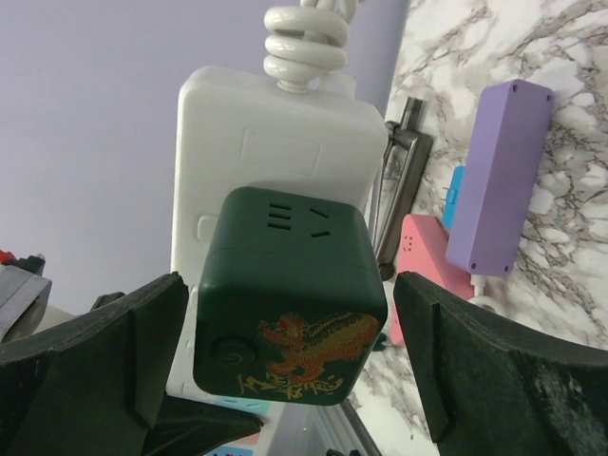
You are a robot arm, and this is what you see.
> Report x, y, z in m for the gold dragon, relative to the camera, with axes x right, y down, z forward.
(0.010, 0.032, 0.111)
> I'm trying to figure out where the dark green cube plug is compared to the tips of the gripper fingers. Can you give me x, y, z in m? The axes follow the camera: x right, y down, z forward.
(0.002, 0.005, -0.043)
